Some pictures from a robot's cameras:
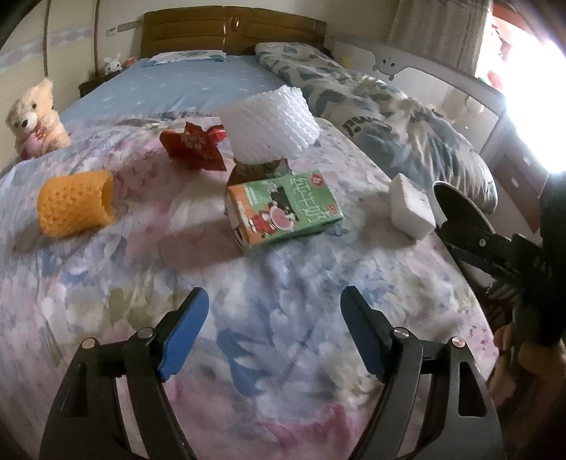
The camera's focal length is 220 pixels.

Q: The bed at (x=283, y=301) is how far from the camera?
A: Approx. 14.9 cm.
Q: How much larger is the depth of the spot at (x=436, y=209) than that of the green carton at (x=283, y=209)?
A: Approx. 8.6 cm.
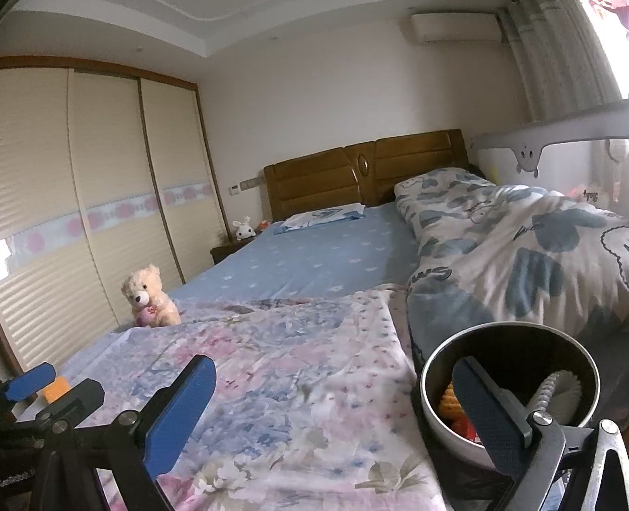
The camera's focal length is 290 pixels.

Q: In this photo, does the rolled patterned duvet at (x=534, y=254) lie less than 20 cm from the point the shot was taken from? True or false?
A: False.
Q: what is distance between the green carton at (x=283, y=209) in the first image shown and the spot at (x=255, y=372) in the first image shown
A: Approx. 11.5 cm.
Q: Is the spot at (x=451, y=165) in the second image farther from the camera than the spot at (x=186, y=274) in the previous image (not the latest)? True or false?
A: True.
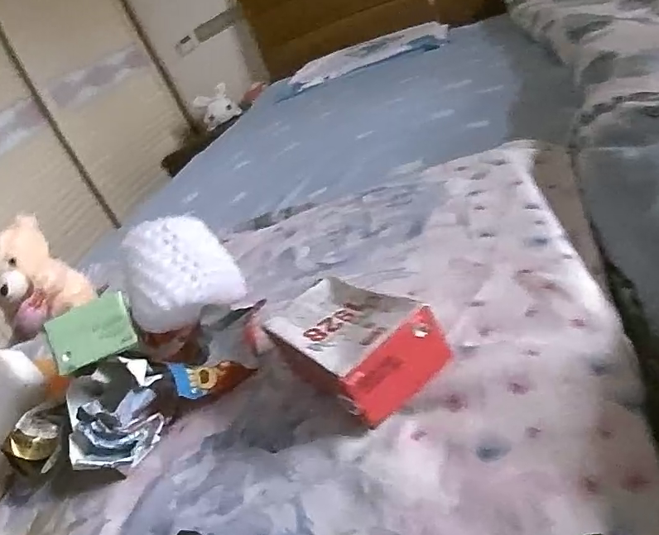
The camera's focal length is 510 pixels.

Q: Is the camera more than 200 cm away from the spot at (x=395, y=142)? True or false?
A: False.
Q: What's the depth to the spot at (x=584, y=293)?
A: Approx. 21.4 cm.
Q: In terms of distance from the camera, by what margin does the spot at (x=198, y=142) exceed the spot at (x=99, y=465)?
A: Approx. 208.0 cm.
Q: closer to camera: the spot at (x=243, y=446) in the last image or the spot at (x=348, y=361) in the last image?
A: The spot at (x=348, y=361) in the last image.
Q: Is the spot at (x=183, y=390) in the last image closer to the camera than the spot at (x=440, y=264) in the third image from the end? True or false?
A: False.
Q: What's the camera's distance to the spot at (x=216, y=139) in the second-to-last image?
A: Approx. 260.7 cm.
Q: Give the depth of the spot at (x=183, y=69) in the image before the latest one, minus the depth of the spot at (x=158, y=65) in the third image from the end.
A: 98.5 cm.
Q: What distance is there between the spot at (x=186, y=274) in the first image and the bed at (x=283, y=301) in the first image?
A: Approx. 7.3 cm.
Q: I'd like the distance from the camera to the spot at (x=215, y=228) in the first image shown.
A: Approx. 17.9 cm.
